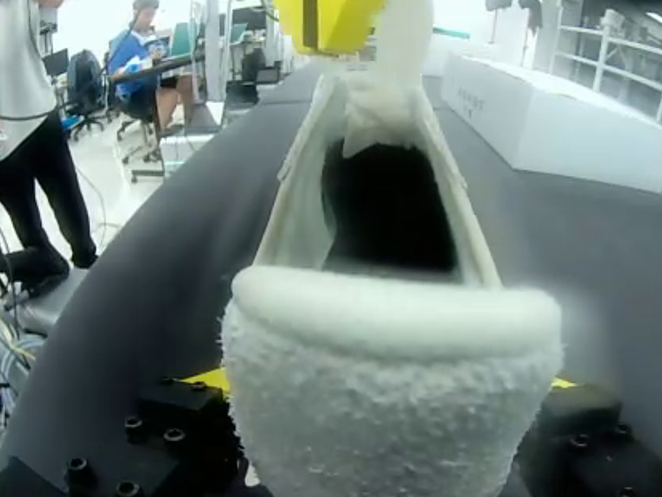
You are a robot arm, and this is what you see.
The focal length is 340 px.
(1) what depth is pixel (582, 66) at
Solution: The camera is 3084 millimeters from pixel (582, 66).
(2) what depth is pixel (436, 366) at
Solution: The camera is 47 millimeters from pixel (436, 366).
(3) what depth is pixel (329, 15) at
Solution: The camera is 74 millimeters from pixel (329, 15).
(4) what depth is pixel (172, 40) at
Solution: The camera is 1826 millimeters from pixel (172, 40).
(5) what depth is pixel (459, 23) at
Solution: The camera is 3372 millimeters from pixel (459, 23).
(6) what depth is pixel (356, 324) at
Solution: The camera is 50 millimeters from pixel (356, 324).
